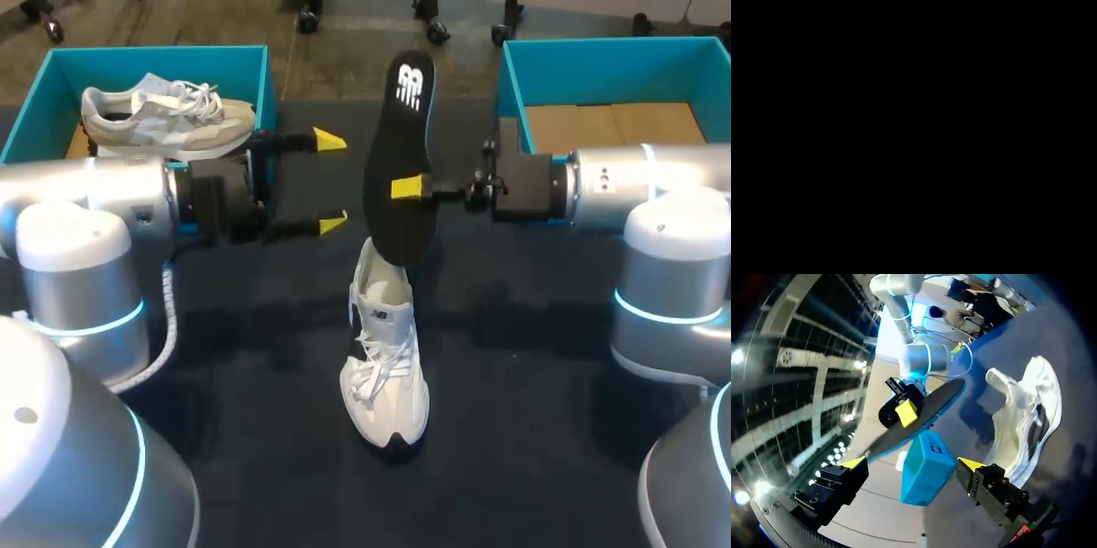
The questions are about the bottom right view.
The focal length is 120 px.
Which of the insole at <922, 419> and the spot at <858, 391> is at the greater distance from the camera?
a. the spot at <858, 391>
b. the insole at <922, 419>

a.

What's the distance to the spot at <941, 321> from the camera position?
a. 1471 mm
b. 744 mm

a.

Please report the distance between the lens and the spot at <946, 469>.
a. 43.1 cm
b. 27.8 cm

a.

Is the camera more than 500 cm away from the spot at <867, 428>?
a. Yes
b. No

b.

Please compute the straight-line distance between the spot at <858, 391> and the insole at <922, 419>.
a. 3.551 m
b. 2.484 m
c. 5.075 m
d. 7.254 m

d.

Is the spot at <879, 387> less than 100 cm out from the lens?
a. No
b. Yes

a.

